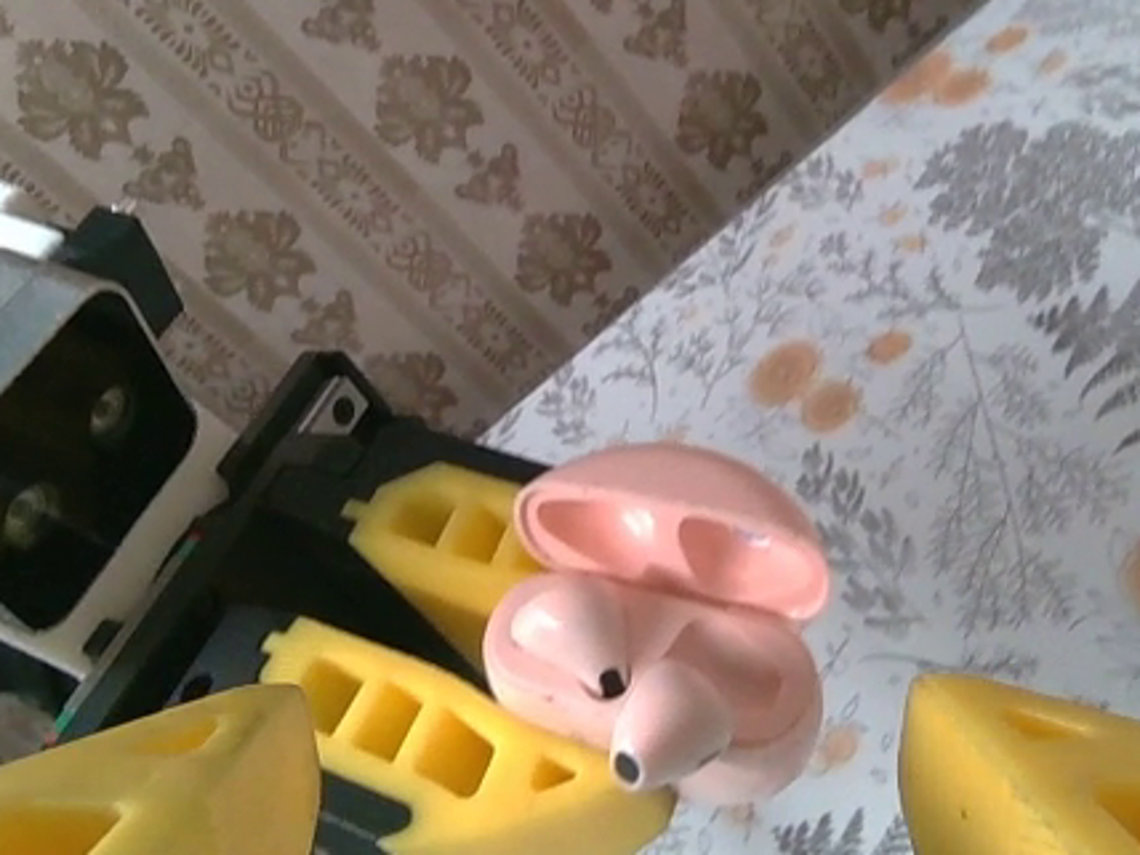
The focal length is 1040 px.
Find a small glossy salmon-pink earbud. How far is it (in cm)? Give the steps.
Position in the image: (675, 717)
Edge pixels: (610, 749), (720, 695)
Span in pixels = sqrt((720 - 610)^2 + (749 - 695)^2) = 123 px
Physical span ≈ 1.6 cm
Distance = focal length * physical span / span in pixels = 1040 * 1.6 / 123 = 13.5 cm
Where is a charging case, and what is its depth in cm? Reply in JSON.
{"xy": [709, 558], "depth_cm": 14.8}
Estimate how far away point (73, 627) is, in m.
0.176
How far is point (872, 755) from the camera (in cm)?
35.6
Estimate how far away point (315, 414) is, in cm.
21.2
